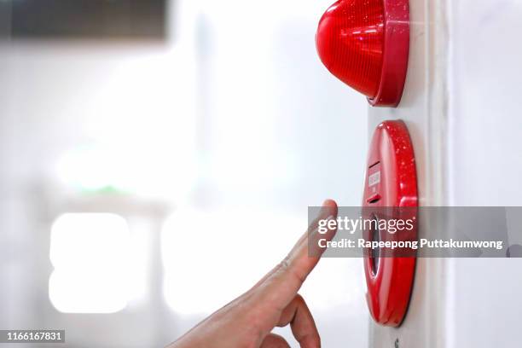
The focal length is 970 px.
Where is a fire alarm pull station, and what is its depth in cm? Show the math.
Location: (397, 207)
Opposite edges: (388, 325), (393, 120)
Span in pixels = sqrt((393 - 388)**2 + (325 - 120)**2) = 205 px
Real span ~ 14.3 cm
Depth = focal length * real span / span in pixels = 970 * 14.3 / 205 = 67.7 cm
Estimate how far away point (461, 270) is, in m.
0.601
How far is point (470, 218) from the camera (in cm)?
60.3
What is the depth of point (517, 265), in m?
0.595
